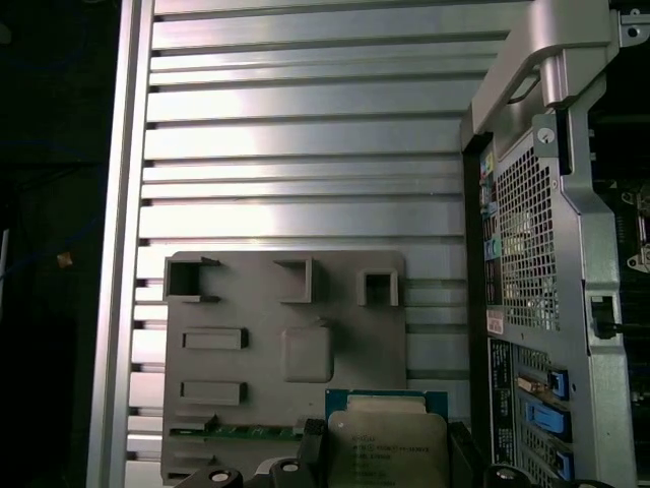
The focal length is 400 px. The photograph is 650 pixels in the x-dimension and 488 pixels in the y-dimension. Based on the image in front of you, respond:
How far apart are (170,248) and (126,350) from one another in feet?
0.34

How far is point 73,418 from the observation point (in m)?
1.22

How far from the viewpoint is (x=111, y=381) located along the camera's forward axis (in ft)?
1.22

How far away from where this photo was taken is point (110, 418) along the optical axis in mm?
371

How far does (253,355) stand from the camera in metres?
0.36

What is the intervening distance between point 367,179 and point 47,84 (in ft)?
4.82

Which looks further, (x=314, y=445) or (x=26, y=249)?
(x=26, y=249)

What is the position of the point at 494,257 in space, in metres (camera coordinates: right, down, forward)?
(0.134, 0.006, 0.316)

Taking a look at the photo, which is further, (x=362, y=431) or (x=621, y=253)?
(x=621, y=253)

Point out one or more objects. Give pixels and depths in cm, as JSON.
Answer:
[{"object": "fixture", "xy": [285, 347], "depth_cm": 22.1}, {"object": "cpu", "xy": [386, 438], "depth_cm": 14.1}]

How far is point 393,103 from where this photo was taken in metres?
0.38

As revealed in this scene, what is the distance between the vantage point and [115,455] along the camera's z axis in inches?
14.49

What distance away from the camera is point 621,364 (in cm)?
18.2

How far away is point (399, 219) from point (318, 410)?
184 mm

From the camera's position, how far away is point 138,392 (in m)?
0.37

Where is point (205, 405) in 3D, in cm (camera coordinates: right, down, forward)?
(-10.5, 13.8, 35.7)

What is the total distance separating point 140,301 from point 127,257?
0.04 m

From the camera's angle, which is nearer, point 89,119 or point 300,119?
point 300,119
